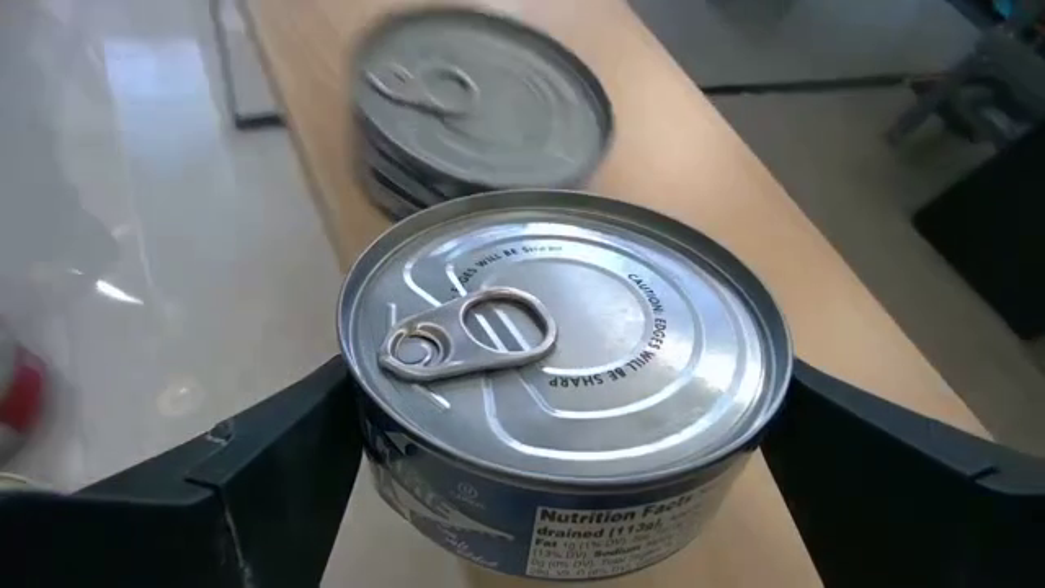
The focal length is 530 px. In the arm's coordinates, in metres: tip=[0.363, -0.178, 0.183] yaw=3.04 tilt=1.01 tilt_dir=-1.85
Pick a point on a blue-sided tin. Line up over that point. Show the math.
Blue-sided tin: pixel (567, 343)
Going straight down, the gripper lands at: (571, 384)
Offset right in the image ≈ -0.006 m
Offset up in the image ≈ 0.000 m
Image right, in the arm's axes = (cos(yaw), sin(yaw)) = (cos(3.04), sin(3.04)) = (-0.995, 0.101)
Image up, in the arm's axes = (-sin(yaw), cos(yaw)) = (-0.101, -0.995)
Move = offset right · image right + offset up · image up = -0.006 · (-0.995, 0.101) + 0.000 · (-0.101, -0.995) = (0.006, -0.001) m
New position = tip + move = (0.363, -0.178) + (0.006, -0.001) = (0.369, -0.179) m
Distance to move = √(0.006² + (-0.001)²) = 0.006 m
Lined up before moving (within 0.02 m)? 0.006 < 0.02, so yes
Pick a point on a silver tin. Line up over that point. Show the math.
Silver tin: pixel (480, 103)
Going straight down, the gripper lands at: (571, 384)
Offset right in the image ≈ -0.022 m
Offset up in the image ≈ 0.098 m
Image right, in the arm's axes = (cos(yaw), sin(yaw)) = (cos(3.04), sin(3.04)) = (-0.995, 0.101)
Image up, in the arm's axes = (-sin(yaw), cos(yaw)) = (-0.101, -0.995)
Move = offset right · image right + offset up · image up = -0.022 · (-0.995, 0.101) + 0.098 · (-0.101, -0.995) = (0.012, -0.100) m
New position = tip + move = (0.363, -0.178) + (0.012, -0.100) = (0.375, -0.278) m
Distance to move = √(0.012² + (-0.100)²) = 0.101 m
Lined up before moving (within 0.02 m)? 0.101 ≥ 0.02, so no
